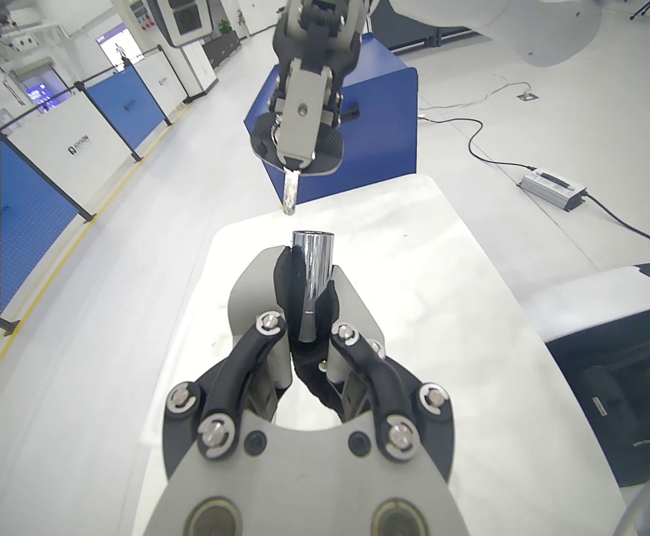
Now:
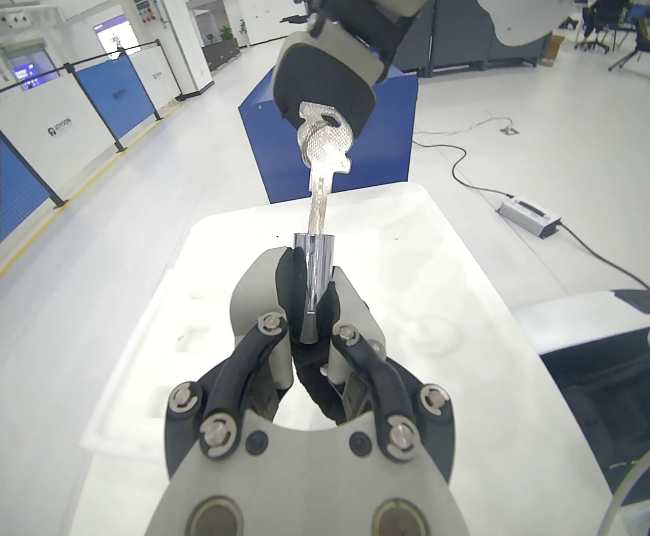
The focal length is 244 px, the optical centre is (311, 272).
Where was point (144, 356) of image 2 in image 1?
[184, 361]
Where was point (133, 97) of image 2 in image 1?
[143, 106]
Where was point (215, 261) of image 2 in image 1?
[237, 268]
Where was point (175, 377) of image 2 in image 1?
hidden
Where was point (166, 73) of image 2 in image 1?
[171, 78]
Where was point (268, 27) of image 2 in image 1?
[265, 15]
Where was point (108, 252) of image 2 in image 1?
[139, 260]
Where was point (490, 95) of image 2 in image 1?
[505, 58]
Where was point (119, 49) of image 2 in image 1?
[123, 60]
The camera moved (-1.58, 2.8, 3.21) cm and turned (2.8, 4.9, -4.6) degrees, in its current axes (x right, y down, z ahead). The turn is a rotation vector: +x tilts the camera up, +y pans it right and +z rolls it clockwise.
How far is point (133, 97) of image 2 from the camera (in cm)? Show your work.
Same point in image 1: (143, 106)
Lens distortion: too large to triangulate
Depth ≈ 384.0 cm
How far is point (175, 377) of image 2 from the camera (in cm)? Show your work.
Same point in image 1: hidden, so can't triangulate
Depth ≈ 32.8 cm
